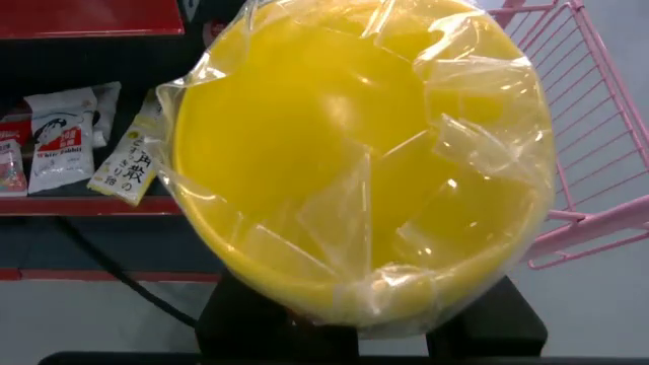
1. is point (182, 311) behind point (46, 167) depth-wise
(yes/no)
Yes.
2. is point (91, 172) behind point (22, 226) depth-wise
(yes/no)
No.
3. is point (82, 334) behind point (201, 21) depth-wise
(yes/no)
Yes.
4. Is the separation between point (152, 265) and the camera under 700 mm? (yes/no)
No.
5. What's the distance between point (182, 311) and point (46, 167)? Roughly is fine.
569 mm.
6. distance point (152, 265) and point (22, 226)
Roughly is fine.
488 mm.
